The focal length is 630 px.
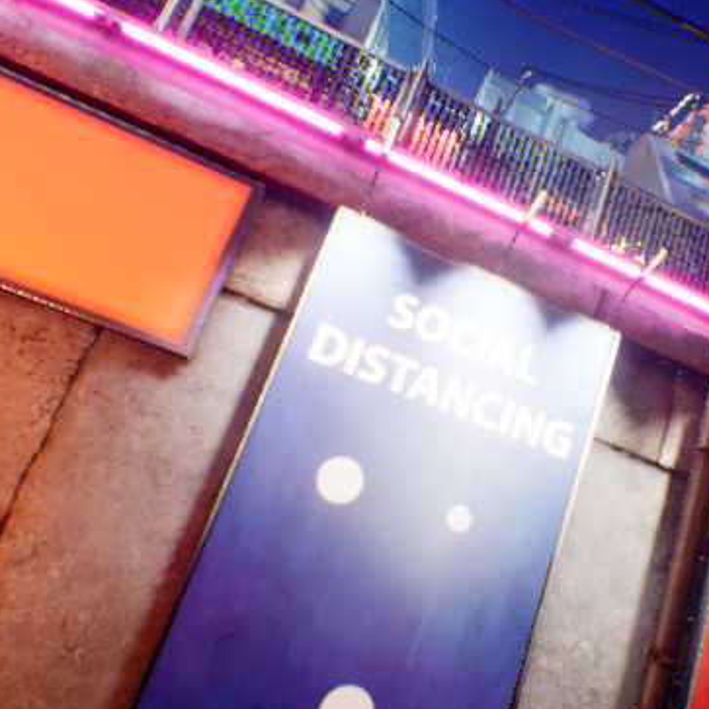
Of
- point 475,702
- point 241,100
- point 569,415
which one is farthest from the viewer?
point 241,100

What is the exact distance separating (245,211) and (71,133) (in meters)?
1.47

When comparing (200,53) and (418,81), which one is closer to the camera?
(200,53)

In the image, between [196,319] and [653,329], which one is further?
[653,329]

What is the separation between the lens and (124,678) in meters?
4.98

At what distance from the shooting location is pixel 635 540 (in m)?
5.74

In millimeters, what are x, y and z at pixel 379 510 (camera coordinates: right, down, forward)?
(216, 1224, 4823)

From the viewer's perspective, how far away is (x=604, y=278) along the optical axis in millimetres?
6646

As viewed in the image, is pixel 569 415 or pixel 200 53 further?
pixel 200 53

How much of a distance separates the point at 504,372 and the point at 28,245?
155 inches

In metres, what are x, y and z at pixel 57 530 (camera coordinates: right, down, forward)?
(-2.23, 1.37, 5.15)

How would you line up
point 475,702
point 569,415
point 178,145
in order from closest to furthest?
point 475,702, point 569,415, point 178,145

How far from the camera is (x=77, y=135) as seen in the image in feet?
18.7

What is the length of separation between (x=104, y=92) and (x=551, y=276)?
4213mm

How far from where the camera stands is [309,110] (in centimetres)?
656

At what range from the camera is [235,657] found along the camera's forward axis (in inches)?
177

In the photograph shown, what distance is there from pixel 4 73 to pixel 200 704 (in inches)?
202

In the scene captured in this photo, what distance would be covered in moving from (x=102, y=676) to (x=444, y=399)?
335 centimetres

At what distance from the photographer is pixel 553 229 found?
21.1 feet

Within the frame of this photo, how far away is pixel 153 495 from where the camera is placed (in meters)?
5.30

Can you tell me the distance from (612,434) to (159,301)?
4328 millimetres

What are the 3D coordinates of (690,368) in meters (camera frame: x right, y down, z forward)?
(3.48, 0.14, 6.02)

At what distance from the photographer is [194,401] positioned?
18.0 ft
